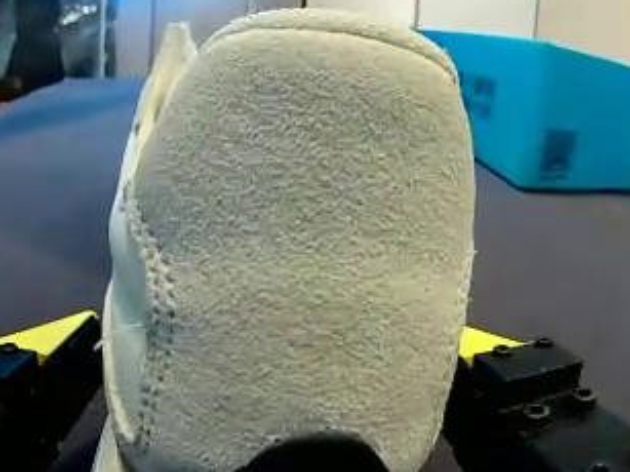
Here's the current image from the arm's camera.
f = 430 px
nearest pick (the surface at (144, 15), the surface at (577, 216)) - The surface at (577, 216)
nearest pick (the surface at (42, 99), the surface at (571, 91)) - The surface at (571, 91)
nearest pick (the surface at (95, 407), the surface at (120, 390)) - The surface at (120, 390)
